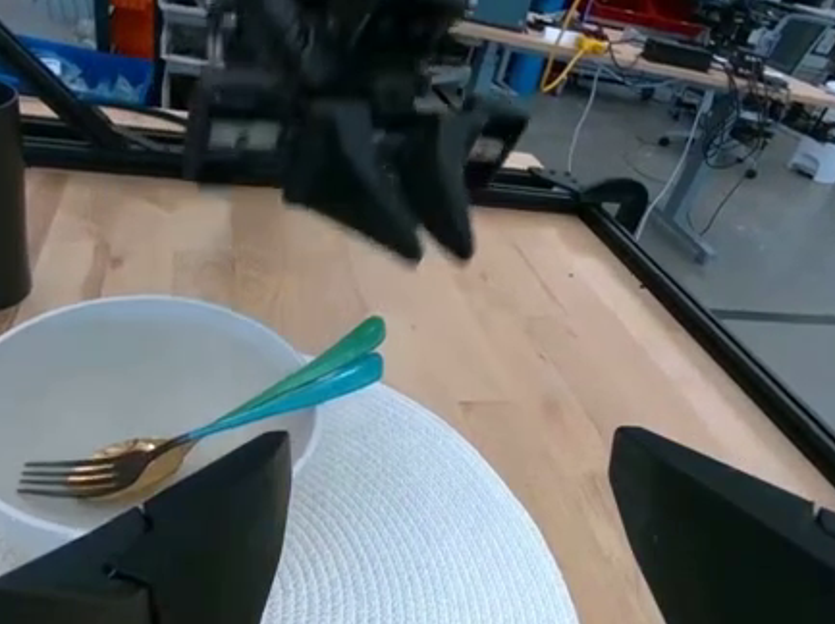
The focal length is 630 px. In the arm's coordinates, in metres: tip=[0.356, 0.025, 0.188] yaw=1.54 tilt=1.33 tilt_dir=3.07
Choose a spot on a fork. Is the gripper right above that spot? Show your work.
Fork: pixel (105, 476)
Where the gripper would land: below the image
Error right in the image ≈ -0.118 m
Error up in the image ≈ 0.126 m
Image right, in the arm's axes = (cos(yaw), sin(yaw)) = (cos(1.54), sin(1.54)) = (0.031, 1.000)
Image up, in the arm's axes = (-sin(yaw), cos(yaw)) = (-1.000, 0.031)
Move = error right * image right + error up * image up = -0.118 * (0.031, 1.000) + 0.126 * (-1.000, 0.031) = (-0.130, -0.114) m
Goal = tip + move = (0.356, 0.025) + (-0.130, -0.114) = (0.226, -0.089) m
Distance to move = sqrt((-0.130)^2 + (-0.114)^2) = 0.173 m
Lined up (within 0.02 m)? 0.173 >= 0.02, so no
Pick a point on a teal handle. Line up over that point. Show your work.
Teal handle: pixel (357, 374)
Where the gripper would land: below the image
Error right in the image ≈ -0.008 m
Error up in the image ≈ 0.147 m
Image right, in the arm's axes = (cos(yaw), sin(yaw)) = (cos(1.54), sin(1.54)) = (0.031, 1.000)
Image up, in the arm's axes = (-sin(yaw), cos(yaw)) = (-1.000, 0.031)
Move = error right * image right + error up * image up = -0.008 * (0.031, 1.000) + 0.147 * (-1.000, 0.031) = (-0.147, -0.003) m
Goal = tip + move = (0.356, 0.025) + (-0.147, -0.003) = (0.209, 0.022) m
Distance to move = sqrt((-0.147)^2 + (-0.003)^2) = 0.147 m
Lined up before moving (within 0.02 m)? 0.147 >= 0.02, so no
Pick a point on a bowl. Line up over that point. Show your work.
Bowl: pixel (122, 368)
Where the gripper would land: below the image
Error right in the image ≈ -0.127 m
Error up in the image ≈ 0.179 m
Image right, in the arm's axes = (cos(yaw), sin(yaw)) = (cos(1.54), sin(1.54)) = (0.031, 1.000)
Image up, in the arm's axes = (-sin(yaw), cos(yaw)) = (-1.000, 0.031)
Move = error right * image right + error up * image up = -0.127 * (0.031, 1.000) + 0.179 * (-1.000, 0.031) = (-0.183, -0.121) m
Goal = tip + move = (0.356, 0.025) + (-0.183, -0.121) = (0.173, -0.096) m
Distance to move = sqrt((-0.183)^2 + (-0.121)^2) = 0.219 m
Lined up before moving (within 0.02 m)? 0.219 >= 0.02, so no
